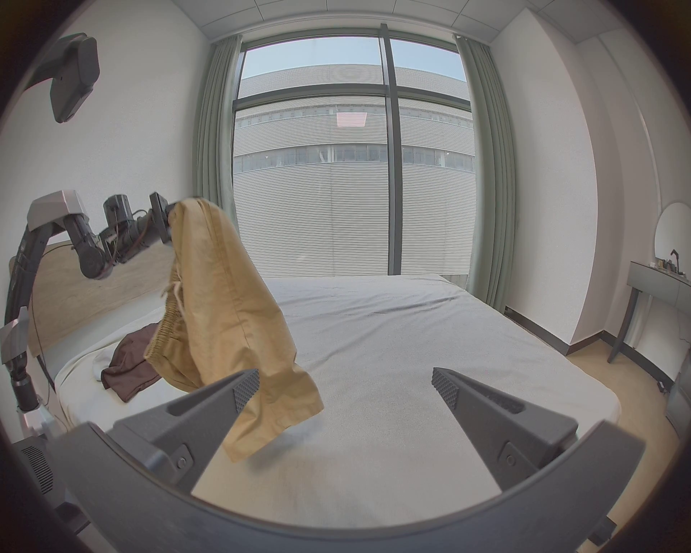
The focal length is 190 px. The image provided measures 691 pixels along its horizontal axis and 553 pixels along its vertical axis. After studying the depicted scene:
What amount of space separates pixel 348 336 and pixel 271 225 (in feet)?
4.042

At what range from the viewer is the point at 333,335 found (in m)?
0.669

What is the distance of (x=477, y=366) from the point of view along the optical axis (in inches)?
17.24

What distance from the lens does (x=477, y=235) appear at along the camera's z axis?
1.317m

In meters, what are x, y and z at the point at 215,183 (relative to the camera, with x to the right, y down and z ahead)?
(-1.043, -0.751, 1.218)

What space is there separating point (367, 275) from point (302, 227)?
2.218 ft

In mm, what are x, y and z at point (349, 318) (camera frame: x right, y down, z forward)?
(17, 176, 793)

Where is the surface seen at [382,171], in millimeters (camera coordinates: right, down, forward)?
(310, -878, 1418)

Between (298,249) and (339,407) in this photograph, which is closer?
(339,407)

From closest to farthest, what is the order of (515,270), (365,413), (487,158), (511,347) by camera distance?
(365,413) → (511,347) → (487,158) → (515,270)

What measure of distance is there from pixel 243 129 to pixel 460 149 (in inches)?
74.89

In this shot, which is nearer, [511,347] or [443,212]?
[511,347]

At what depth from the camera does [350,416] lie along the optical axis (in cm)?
34.5

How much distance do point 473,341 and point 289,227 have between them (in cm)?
146.8

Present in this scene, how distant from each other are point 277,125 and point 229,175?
1.927 feet

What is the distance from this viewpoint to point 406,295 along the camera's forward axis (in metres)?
1.039

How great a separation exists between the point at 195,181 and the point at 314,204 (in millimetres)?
1042

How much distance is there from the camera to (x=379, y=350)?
0.569 m

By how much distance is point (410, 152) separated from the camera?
1.284 meters

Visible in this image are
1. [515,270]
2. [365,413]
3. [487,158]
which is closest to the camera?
[365,413]

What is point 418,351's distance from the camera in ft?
1.794

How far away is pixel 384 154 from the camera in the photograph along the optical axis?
138.0 centimetres

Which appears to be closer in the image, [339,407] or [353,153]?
[339,407]
